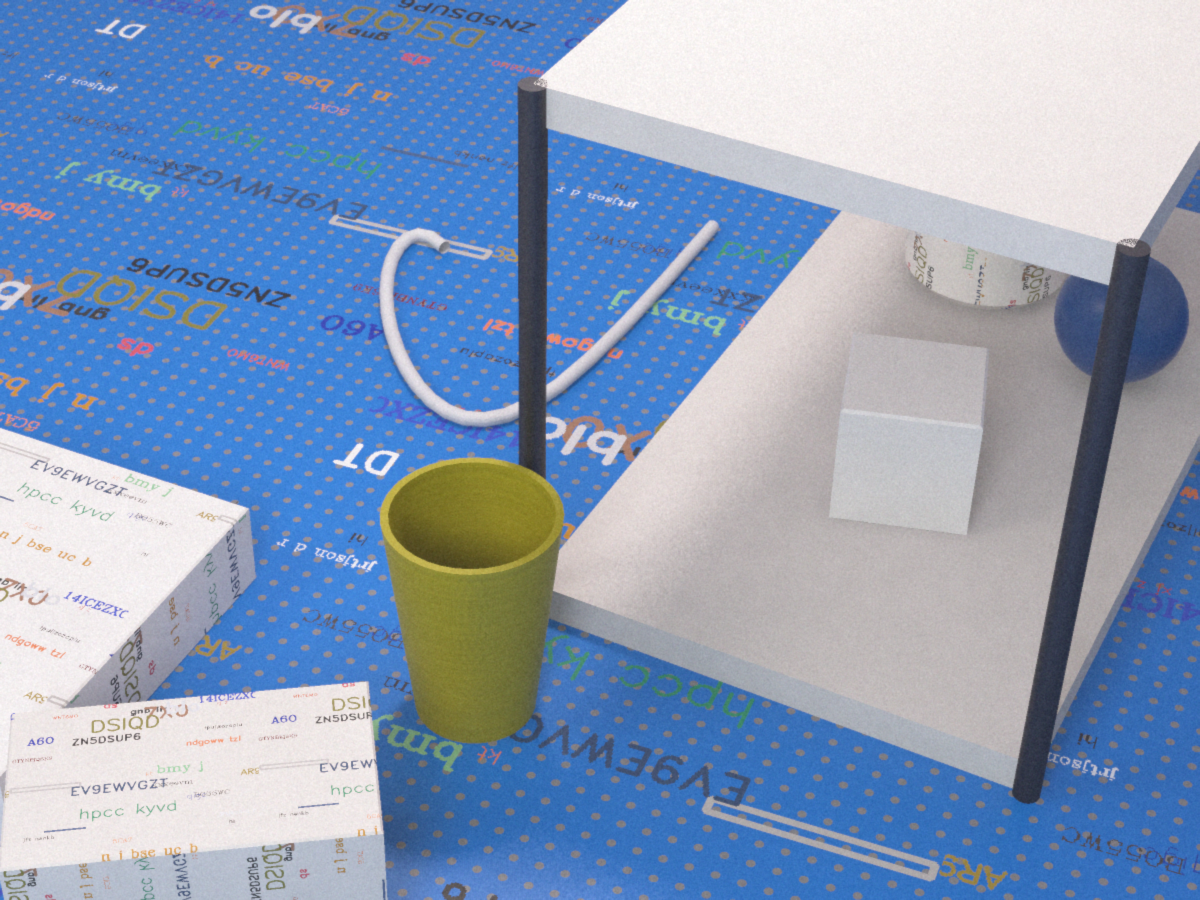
As the crow flies, the cup seen at <473, 612> to the block seen at <909, 433> is 0.209m.
The distance from the camera to the cup seen at <473, 612> comes out to 0.796m.
The spot at pixel <292, 17> and the spot at pixel <515, 876> sit about 0.676m from each other.
The spot at pixel <269, 89> and the spot at pixel <402, 465> are 0.350m apart.
As the crow flies, the spot at pixel <333, 541> to the spot at pixel <592, 286> is 0.224m.
Of the spot at pixel <269, 89> and the spot at pixel <515, 876>, the one nearer the lens is the spot at pixel <515, 876>.
